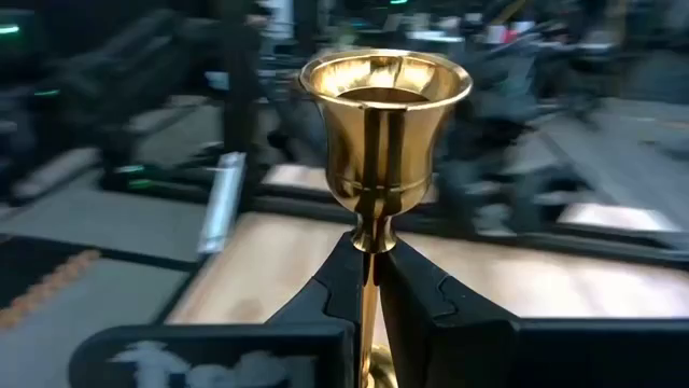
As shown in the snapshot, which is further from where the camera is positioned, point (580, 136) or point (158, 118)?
point (580, 136)

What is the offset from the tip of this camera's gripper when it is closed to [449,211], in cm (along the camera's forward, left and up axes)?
(45.8, -16.0, -1.3)

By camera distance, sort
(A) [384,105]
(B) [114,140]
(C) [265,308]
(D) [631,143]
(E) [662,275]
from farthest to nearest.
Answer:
(D) [631,143]
(B) [114,140]
(E) [662,275]
(C) [265,308]
(A) [384,105]

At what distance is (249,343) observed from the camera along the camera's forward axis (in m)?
0.034

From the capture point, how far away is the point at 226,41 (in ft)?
1.522

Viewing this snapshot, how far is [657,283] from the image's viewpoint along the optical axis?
1.649ft

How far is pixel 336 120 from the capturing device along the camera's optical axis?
77mm

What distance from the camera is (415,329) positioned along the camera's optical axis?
69 mm

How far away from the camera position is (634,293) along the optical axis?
48.2 cm

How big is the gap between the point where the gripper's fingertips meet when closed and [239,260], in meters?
0.421

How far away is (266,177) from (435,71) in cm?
58.0

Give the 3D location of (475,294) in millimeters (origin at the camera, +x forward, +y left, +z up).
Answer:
(68, -26, -20)

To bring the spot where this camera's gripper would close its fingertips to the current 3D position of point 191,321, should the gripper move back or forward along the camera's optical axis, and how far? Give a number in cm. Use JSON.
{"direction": "forward", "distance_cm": 29.0}

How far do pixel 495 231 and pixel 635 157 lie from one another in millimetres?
3460

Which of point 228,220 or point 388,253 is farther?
point 228,220

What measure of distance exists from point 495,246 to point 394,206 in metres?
0.527

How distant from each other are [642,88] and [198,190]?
194.02 inches

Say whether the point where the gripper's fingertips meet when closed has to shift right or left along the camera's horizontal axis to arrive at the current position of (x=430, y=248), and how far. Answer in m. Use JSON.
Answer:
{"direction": "right", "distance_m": 0.122}

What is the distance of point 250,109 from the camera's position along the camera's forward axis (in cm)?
51.7

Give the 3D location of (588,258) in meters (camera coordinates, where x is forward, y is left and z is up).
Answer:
(0.543, -0.382, -0.103)

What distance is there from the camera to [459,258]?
1.724 feet

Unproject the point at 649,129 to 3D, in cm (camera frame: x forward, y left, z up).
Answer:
(360.4, -317.8, 64.8)

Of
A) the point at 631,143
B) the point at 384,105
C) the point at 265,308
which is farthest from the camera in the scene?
the point at 631,143

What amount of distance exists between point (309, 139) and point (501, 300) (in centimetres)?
35.7

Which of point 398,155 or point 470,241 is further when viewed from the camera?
point 470,241

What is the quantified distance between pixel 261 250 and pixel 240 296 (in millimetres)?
89

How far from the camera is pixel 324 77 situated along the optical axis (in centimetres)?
9.2
